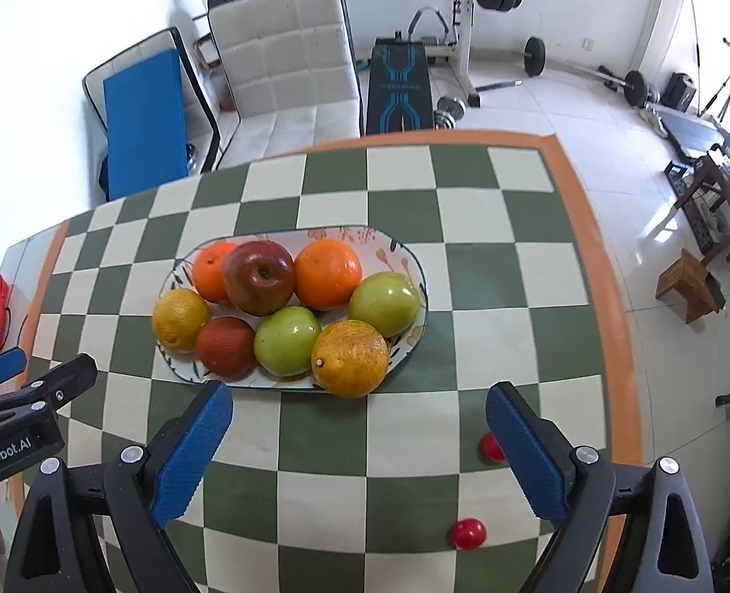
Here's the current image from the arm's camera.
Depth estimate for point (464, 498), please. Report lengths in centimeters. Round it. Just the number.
24

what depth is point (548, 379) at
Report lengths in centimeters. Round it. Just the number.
27

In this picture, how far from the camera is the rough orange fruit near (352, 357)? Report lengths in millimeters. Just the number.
220

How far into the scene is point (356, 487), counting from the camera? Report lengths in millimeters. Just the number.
252

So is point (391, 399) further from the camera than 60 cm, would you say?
No

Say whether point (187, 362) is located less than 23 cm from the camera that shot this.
No

